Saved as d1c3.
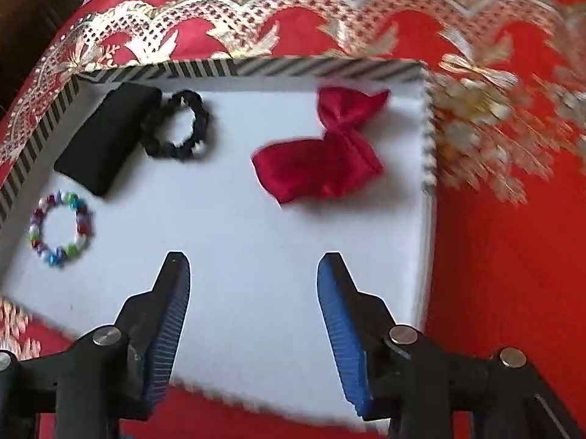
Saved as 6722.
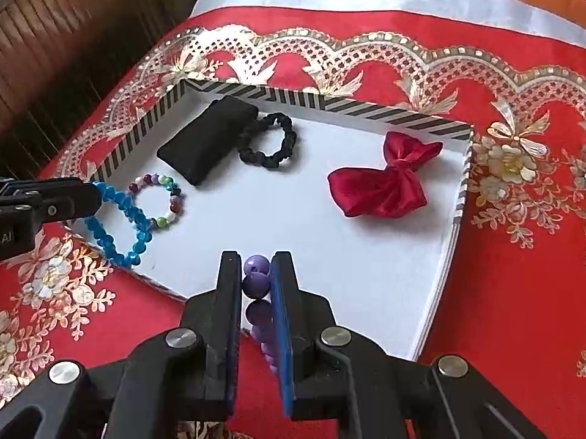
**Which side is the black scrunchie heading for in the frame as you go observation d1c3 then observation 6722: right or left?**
right

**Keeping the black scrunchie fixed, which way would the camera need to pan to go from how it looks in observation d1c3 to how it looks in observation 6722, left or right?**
left

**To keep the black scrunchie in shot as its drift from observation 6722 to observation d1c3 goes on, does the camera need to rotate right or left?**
left

